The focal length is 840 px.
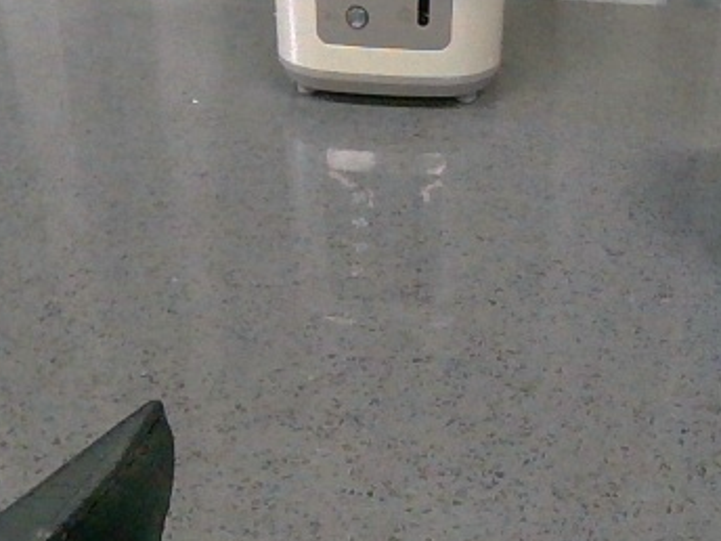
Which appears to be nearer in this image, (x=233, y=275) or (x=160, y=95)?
(x=233, y=275)

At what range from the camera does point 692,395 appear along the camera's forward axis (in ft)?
1.036

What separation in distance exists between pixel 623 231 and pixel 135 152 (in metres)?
0.285

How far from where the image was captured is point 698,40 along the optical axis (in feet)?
2.260

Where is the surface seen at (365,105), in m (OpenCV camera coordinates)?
(0.004, -0.110, 0.562)

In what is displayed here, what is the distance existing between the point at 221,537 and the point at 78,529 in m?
0.196

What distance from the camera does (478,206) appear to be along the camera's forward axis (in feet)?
1.464

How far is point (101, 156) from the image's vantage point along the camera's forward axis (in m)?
0.504

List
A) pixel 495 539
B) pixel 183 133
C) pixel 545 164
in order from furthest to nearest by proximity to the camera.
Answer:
pixel 183 133 → pixel 545 164 → pixel 495 539

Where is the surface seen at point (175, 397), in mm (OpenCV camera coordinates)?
(-69, 48, 323)

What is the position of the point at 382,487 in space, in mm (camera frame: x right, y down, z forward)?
(8, 72, 281)

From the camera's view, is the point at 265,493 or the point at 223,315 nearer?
the point at 265,493

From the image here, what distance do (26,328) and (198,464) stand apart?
0.116m

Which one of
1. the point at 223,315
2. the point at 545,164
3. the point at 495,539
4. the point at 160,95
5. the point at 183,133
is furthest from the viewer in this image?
the point at 160,95

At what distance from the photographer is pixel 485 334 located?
1.152ft

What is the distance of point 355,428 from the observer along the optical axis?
30.6 centimetres

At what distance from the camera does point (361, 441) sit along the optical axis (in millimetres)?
300

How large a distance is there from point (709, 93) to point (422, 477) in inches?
16.96

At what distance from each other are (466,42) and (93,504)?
1.551ft

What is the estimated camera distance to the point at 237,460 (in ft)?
0.966

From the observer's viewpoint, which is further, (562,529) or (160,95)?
(160,95)

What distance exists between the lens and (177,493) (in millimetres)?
283

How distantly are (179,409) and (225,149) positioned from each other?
22.8cm
